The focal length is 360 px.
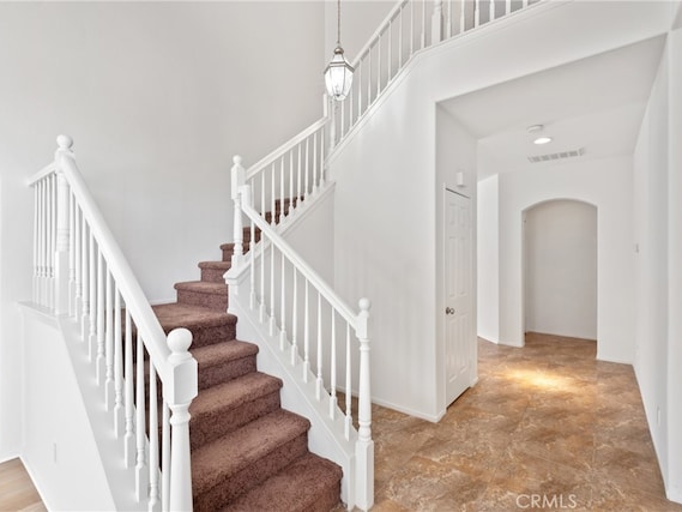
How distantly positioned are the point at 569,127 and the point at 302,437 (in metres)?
3.93

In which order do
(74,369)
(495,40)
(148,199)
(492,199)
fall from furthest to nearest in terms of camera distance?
(492,199)
(148,199)
(495,40)
(74,369)

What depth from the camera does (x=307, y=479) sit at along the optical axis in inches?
81.2

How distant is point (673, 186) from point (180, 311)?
3.58 m

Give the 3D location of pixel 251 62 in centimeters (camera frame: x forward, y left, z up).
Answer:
(430, 109, 233)

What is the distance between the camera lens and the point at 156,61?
3393 mm

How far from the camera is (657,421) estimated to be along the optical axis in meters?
2.66

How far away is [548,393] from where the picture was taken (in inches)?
150

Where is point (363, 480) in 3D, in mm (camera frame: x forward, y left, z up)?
(2134, -133, -1334)

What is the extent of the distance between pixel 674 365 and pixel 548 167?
401 cm

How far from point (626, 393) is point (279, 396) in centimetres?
369

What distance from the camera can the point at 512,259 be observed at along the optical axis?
5.78 meters

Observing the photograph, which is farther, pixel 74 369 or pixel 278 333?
pixel 278 333

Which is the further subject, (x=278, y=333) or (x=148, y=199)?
(x=148, y=199)

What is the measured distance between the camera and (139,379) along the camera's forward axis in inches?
56.7

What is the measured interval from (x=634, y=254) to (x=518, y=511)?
3.86m

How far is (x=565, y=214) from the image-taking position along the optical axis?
20.6 feet

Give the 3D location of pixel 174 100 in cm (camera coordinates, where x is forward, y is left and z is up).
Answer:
(355, 167, 156)

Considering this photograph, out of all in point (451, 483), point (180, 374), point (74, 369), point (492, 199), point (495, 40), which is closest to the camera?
point (180, 374)

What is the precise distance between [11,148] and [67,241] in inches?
45.7

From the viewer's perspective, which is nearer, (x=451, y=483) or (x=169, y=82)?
(x=451, y=483)

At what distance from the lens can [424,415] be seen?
3.27 m

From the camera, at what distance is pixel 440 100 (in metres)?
3.11
